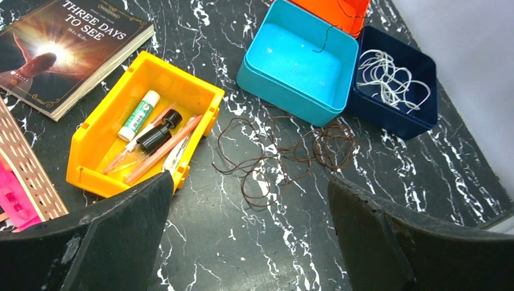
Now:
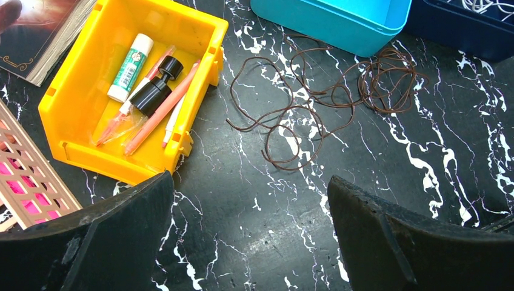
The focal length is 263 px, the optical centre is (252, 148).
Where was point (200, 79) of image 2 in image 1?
[202, 128]
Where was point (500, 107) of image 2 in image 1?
[411, 171]
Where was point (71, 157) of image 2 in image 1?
[82, 180]
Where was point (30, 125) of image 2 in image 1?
[42, 152]
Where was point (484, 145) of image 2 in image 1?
[403, 198]
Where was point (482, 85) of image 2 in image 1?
[399, 155]
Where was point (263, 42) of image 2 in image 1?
[244, 107]
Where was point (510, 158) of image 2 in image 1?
[421, 209]
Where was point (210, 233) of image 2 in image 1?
[191, 257]
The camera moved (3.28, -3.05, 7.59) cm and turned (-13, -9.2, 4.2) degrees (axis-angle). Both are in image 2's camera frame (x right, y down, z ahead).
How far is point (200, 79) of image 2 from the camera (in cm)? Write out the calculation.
Match in image 1: (202, 128)
Lens distortion: small
Without the rotation = (202, 128) rotated by (13, 9.2, -4.2) degrees = (240, 69)
Disparity in x = 240 - 200 = 40 px
Pixels from centre = 240 - 252 = -12 px
Depth = (focal length * move right - pixels from centre * move ahead) / disparity = (263 * 3.28 - (-12) * 7.59) / 40 = (862.64 - (-91.08)) / 40 = 953.72 / 40 = 23.8 cm
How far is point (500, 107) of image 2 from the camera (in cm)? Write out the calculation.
Match in image 1: (411, 171)
Lens distortion: small
Without the rotation = (411, 171) rotated by (13, 9.2, -4.2) degrees = (477, 95)
Disparity in x = 477 - 500 = -23 px
Pixels from centre = 477 - 252 = 225 px
Depth = (focal length * move right - pixels from centre * move ahead) / disparity = (263 * 3.28 - 225 * 7.59) / (-23) = (862.64 - 1707.75) / (-23) = -845.11 / (-23) = 36.7 cm
